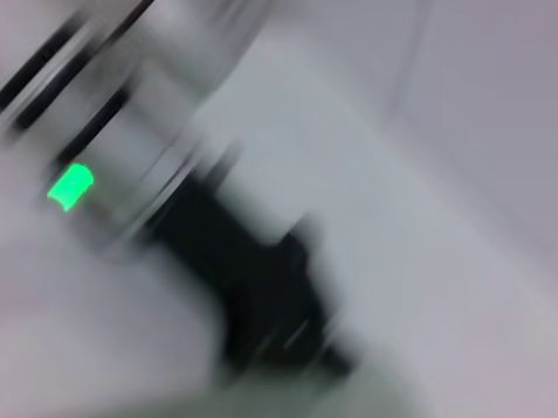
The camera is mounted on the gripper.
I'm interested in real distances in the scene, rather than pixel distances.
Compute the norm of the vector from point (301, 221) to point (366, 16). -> It's about 23.5 centimetres.
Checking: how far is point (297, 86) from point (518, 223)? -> Straight line: 26.2 centimetres.
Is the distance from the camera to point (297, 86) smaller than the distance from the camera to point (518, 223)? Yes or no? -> No.
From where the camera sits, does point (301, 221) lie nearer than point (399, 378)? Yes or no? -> No.
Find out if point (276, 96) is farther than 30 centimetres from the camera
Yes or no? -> Yes.
